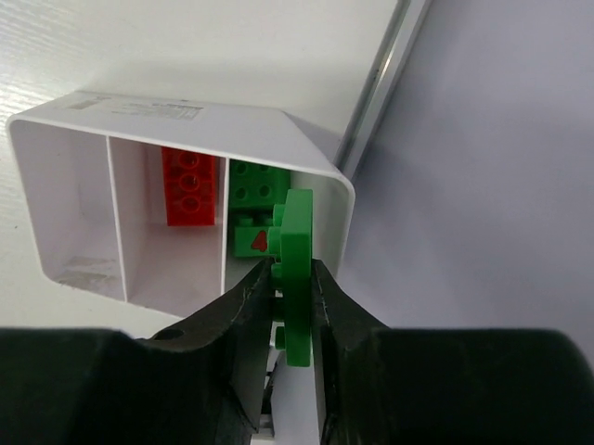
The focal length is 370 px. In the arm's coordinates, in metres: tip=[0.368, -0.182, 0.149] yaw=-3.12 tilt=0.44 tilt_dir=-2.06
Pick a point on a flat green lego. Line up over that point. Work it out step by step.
Flat green lego: at (298, 243)
Spot straight below the gripper: (291, 265)
Gap right in the image: about -0.001 m
Gap up in the image: about 0.022 m
Image right, in the arm's axes = (cos(yaw), sin(yaw)) = (cos(-3.12), sin(-3.12)) = (-1.000, -0.022)
Image up, in the arm's axes = (-sin(yaw), cos(yaw)) = (0.022, -1.000)
Move = gap right * image right + gap up * image up = -0.001 * (-1.000, -0.022) + 0.022 * (0.022, -1.000) = (0.001, -0.022) m
Target = tip + move = (0.368, -0.182) + (0.001, -0.022) = (0.369, -0.204) m
Length of the move = sqrt(0.001^2 + (-0.022)^2) = 0.022 m
Lined up to begin with (within 0.02 m)? 0.022 >= 0.02, so no
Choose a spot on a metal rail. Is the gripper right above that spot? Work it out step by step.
Metal rail: at (376, 93)
Spot straight below the gripper: (291, 265)
Gap right in the image: about 0.090 m
Gap up in the image: about 0.043 m
Image right, in the arm's axes = (cos(yaw), sin(yaw)) = (cos(-3.12), sin(-3.12)) = (-1.000, -0.022)
Image up, in the arm's axes = (-sin(yaw), cos(yaw)) = (0.022, -1.000)
Move = gap right * image right + gap up * image up = 0.090 * (-1.000, -0.022) + 0.043 * (0.022, -1.000) = (-0.089, -0.045) m
Target = tip + move = (0.368, -0.182) + (-0.089, -0.045) = (0.279, -0.227) m
Length of the move = sqrt((-0.089)^2 + (-0.045)^2) = 0.100 m
Lined up (within 0.02 m)? 0.100 >= 0.02, so no
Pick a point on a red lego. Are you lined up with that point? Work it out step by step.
Red lego: at (188, 184)
Spot straight below the gripper: (291, 265)
Gap right in the image: about -0.048 m
Gap up in the image: about -0.006 m, after correcting for the viewing angle (in raw pixels, the point is above the landing spot)
Image right, in the arm's axes = (cos(yaw), sin(yaw)) = (cos(-3.12), sin(-3.12)) = (-1.000, -0.022)
Image up, in the arm's axes = (-sin(yaw), cos(yaw)) = (0.022, -1.000)
Move = gap right * image right + gap up * image up = -0.048 * (-1.000, -0.022) + (-0.006) * (0.022, -1.000) = (0.048, 0.007) m
Target = tip + move = (0.368, -0.182) + (0.048, 0.007) = (0.416, -0.175) m
Length of the move = sqrt(0.048^2 + 0.007^2) = 0.049 m
Lined up (within 0.02 m)? 0.049 >= 0.02, so no
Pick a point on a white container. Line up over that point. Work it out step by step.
White container: at (56, 139)
Spot straight below the gripper: (291, 265)
Gap right in the image: about -0.114 m
Gap up in the image: about 0.031 m
Image right, in the arm's axes = (cos(yaw), sin(yaw)) = (cos(-3.12), sin(-3.12)) = (-1.000, -0.022)
Image up, in the arm's axes = (-sin(yaw), cos(yaw)) = (0.022, -1.000)
Move = gap right * image right + gap up * image up = -0.114 * (-1.000, -0.022) + 0.031 * (0.022, -1.000) = (0.115, -0.028) m
Target = tip + move = (0.368, -0.182) + (0.115, -0.028) = (0.483, -0.210) m
Length of the move = sqrt(0.115^2 + (-0.028)^2) = 0.118 m
Lined up to begin with (within 0.02 m)? 0.118 >= 0.02, so no
